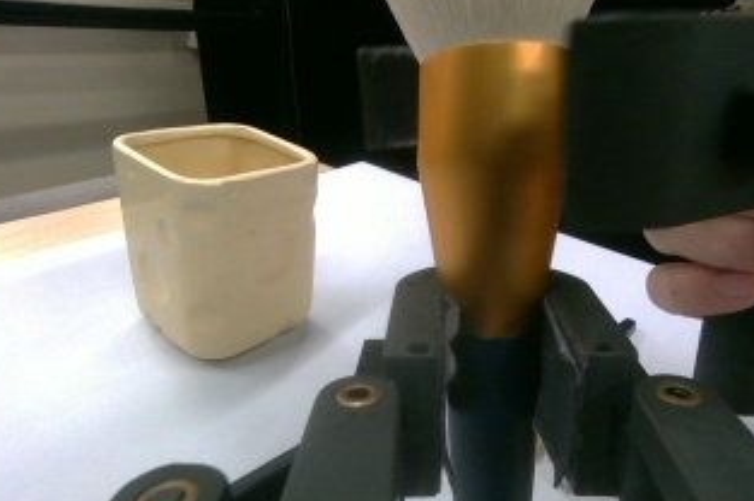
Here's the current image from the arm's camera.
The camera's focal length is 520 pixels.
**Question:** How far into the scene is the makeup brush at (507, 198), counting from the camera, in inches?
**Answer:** It's 2.9 in away.

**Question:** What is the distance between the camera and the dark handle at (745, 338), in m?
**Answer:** Roughly 0.164 m from the viewpoint.

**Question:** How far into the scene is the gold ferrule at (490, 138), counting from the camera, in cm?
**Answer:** Depth: 7.0 cm.

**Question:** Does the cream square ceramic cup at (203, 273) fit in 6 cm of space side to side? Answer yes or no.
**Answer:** No.

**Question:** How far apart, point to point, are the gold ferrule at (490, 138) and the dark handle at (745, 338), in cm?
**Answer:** Just about 13.5 cm.

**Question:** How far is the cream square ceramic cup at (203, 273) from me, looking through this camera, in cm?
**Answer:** The camera is 25.6 cm from the cream square ceramic cup at (203, 273).

